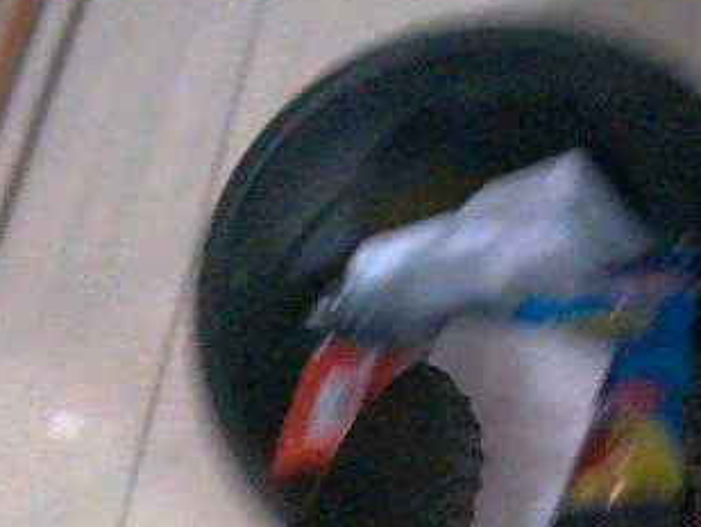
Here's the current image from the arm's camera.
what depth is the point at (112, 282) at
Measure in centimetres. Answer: From the look of it, the point at (112, 282) is 66.7 cm from the camera.
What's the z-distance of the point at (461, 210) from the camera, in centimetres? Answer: The camera sees the point at (461, 210) at a depth of 50.2 cm.
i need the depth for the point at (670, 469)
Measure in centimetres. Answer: The z-distance from the camera to the point at (670, 469) is 40.0 cm.
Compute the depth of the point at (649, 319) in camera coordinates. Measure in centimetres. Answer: The distance from the camera to the point at (649, 319) is 43.5 cm.
